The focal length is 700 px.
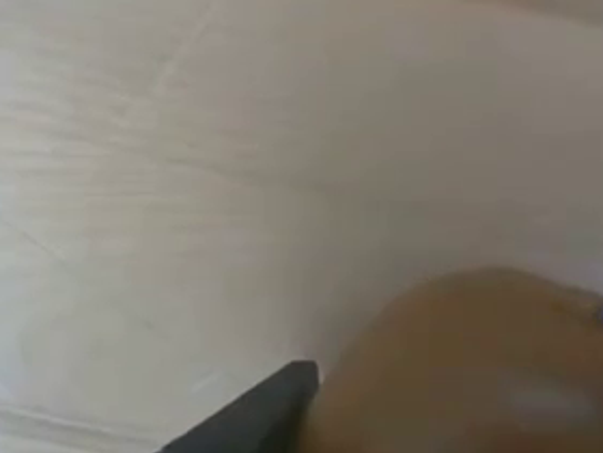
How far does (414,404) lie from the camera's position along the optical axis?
7.2cm

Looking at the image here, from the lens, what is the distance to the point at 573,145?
0.09m

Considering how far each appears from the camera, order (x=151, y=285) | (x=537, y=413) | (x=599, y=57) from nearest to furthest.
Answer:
1. (x=537, y=413)
2. (x=599, y=57)
3. (x=151, y=285)

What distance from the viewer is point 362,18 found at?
0.09m

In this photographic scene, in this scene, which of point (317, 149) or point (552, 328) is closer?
point (552, 328)

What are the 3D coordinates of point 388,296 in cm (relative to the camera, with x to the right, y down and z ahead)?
(1.3, 1.1, 10.6)

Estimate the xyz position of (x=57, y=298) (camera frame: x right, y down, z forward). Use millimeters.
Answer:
(-36, 11, 113)

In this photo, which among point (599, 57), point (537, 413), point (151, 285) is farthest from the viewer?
point (151, 285)

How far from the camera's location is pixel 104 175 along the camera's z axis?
10.5 cm

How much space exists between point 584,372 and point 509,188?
0.03 meters

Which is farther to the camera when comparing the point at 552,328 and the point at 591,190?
the point at 591,190

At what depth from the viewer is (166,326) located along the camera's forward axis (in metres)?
0.11

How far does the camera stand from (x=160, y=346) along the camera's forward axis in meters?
0.11

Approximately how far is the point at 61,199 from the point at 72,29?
0.02 meters

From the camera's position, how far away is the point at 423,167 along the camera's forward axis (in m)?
0.10

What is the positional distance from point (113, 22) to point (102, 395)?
58 millimetres

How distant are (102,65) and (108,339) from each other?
0.137 ft

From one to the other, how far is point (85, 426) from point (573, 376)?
84 millimetres

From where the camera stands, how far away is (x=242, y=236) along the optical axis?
0.11 meters

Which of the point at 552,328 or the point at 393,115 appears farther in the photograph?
the point at 393,115

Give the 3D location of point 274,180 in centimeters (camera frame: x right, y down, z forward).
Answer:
(-0.3, -0.6, 10.2)

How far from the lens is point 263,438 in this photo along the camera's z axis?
7.3 cm

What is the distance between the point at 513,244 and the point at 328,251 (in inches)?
1.08
